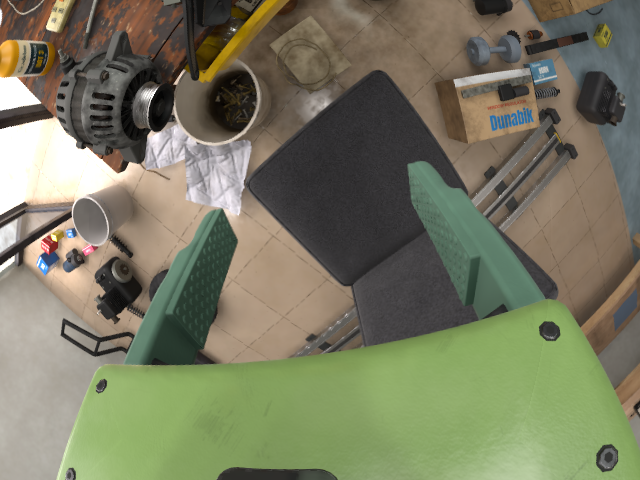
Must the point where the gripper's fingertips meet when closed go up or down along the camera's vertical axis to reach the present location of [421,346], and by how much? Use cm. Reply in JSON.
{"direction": "down", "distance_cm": 3.6}

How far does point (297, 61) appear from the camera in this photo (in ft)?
3.194

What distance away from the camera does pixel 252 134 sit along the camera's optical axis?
43.62 inches

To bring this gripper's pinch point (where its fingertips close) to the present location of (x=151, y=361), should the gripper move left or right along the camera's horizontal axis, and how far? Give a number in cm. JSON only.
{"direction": "left", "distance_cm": 5.0}

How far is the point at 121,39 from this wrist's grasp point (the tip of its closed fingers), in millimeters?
352

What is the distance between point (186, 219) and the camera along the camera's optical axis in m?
1.265

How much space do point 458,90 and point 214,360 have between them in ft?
6.233

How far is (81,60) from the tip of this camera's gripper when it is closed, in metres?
0.396

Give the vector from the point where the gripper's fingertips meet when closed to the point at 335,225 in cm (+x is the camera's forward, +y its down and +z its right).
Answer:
(62.7, -1.9, 4.2)

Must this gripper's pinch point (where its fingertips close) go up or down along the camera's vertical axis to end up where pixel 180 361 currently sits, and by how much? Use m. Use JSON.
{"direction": "down", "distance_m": 0.061}

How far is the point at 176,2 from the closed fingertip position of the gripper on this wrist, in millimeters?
360

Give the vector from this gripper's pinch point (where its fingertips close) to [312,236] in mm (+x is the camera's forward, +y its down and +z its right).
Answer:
(639, 9, -18)

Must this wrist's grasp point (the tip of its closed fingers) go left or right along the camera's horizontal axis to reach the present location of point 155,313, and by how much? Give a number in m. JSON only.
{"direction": "left", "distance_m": 0.054}

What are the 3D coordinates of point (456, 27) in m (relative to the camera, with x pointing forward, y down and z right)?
(0.893, -0.868, 0.558)

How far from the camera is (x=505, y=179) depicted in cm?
116.9

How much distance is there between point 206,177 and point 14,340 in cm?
170.4

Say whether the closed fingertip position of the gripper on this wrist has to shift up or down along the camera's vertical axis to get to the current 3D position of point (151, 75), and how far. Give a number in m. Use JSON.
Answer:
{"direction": "up", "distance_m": 0.206}

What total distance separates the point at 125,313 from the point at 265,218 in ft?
3.808

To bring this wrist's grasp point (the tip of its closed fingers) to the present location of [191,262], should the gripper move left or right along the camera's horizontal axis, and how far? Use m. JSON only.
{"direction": "left", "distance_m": 0.049}

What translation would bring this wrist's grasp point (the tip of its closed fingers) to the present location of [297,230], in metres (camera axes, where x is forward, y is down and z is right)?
(0.639, -0.007, -0.058)
